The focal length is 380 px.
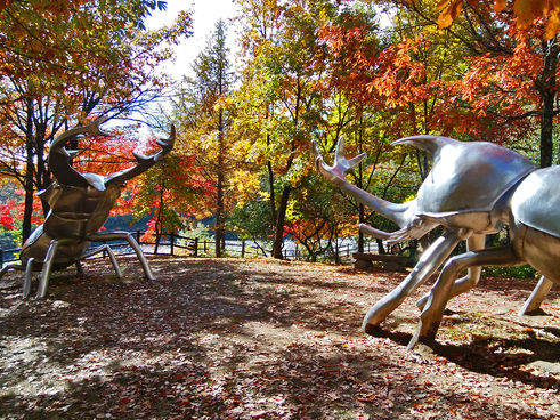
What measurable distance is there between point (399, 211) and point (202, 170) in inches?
562

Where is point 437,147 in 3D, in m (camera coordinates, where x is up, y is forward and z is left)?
(0.72, 4.28, -1.82)

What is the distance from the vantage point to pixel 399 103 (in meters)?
8.00

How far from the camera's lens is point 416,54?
412 inches

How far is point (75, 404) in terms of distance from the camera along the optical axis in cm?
327

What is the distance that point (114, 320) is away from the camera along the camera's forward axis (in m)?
5.69

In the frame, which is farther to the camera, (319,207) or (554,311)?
(319,207)

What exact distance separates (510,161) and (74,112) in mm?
11986

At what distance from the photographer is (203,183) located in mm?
17752

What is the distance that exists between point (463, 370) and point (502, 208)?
1.61 m

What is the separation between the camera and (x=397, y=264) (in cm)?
1069

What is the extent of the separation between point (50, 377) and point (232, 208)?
53.6 ft

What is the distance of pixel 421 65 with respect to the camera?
714 centimetres

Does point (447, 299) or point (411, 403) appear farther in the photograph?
point (447, 299)

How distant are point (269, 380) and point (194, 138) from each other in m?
14.5

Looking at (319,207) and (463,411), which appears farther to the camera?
(319,207)

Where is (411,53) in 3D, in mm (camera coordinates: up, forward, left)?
(4424, 10477, -3710)

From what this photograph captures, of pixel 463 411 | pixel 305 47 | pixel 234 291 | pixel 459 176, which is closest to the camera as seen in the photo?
pixel 463 411

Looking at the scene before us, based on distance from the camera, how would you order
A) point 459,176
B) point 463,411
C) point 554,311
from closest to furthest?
point 463,411 → point 459,176 → point 554,311

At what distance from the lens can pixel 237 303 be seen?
259 inches

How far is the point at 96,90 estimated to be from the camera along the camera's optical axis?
271 inches

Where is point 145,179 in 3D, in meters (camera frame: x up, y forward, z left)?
(1.21, 15.24, 5.38)

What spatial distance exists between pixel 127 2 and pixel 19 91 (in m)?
7.17
